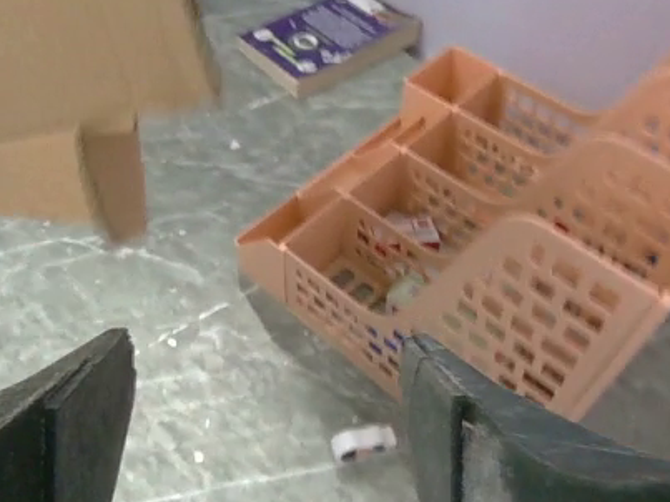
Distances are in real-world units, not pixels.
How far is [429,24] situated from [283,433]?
0.564 meters

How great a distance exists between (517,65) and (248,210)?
1.152 ft

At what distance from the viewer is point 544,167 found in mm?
624

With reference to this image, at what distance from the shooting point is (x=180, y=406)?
0.547 meters

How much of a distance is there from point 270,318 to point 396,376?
0.495 m

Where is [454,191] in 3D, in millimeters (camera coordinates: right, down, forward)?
(108, -53, 605)

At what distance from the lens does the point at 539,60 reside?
28.81 inches

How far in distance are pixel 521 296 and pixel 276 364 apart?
0.264 metres

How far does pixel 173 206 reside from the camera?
0.684 meters

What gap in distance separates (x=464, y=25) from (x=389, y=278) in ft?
1.193

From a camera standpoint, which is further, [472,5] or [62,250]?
[472,5]

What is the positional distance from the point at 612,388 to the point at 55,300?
0.512 metres

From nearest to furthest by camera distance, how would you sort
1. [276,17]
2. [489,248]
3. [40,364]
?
1. [489,248]
2. [40,364]
3. [276,17]

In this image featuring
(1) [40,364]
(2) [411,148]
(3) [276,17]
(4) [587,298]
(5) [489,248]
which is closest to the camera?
(4) [587,298]

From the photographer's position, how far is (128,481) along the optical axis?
0.118 meters

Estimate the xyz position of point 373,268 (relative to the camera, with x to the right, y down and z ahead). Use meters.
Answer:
(0.035, 0.017, 0.621)

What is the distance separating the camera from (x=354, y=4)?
881 millimetres

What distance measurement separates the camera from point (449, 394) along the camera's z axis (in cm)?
10.4

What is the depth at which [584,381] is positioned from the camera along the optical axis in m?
0.371

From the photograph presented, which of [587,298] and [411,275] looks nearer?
[587,298]

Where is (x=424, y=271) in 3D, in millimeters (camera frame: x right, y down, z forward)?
(76, 18, 563)

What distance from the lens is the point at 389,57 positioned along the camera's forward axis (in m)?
0.849
